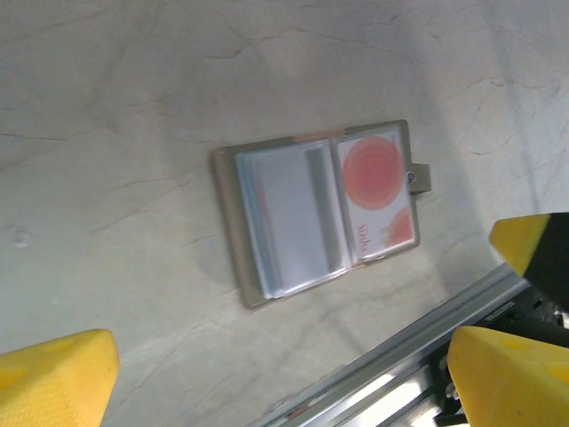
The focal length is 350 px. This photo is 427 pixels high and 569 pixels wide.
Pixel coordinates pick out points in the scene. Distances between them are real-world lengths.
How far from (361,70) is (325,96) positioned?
1.56 inches

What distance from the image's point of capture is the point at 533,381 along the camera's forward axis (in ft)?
0.212

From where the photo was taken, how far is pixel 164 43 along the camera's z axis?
199 millimetres

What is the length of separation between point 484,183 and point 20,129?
0.364 m

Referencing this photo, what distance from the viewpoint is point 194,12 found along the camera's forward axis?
20.5cm

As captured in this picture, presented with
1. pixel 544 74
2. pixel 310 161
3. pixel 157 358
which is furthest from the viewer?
pixel 544 74

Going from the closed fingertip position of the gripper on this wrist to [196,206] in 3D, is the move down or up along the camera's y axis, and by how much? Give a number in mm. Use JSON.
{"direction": "up", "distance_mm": 40}

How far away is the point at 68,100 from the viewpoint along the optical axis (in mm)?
179

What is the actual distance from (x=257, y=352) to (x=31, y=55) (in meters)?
0.212

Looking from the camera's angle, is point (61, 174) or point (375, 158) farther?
point (375, 158)

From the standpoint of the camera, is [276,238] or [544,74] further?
[544,74]

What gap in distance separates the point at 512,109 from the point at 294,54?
0.251 metres

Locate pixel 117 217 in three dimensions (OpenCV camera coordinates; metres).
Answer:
(-0.089, 0.002, 0.192)

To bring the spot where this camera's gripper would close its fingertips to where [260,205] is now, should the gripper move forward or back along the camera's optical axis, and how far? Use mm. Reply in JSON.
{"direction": "forward", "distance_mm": 126}

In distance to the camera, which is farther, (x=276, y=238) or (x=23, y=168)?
(x=276, y=238)

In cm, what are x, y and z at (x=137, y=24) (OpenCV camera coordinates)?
(-7.9, -10.5, 19.2)

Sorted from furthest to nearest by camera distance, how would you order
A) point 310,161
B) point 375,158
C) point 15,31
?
1. point 375,158
2. point 310,161
3. point 15,31

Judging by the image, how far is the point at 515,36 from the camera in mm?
344

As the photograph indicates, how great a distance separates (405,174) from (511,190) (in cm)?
16.3

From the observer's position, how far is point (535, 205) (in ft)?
1.227

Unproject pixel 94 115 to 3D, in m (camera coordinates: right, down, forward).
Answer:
(-0.099, -0.053, 0.185)

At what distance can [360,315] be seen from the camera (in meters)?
0.272

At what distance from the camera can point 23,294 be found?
0.572 ft

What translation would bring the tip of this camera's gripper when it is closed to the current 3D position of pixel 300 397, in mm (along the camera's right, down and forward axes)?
(14, 96, 157)

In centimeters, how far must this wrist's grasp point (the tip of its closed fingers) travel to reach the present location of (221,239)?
13.3

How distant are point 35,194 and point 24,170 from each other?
13mm

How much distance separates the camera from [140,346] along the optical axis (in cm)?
20.0
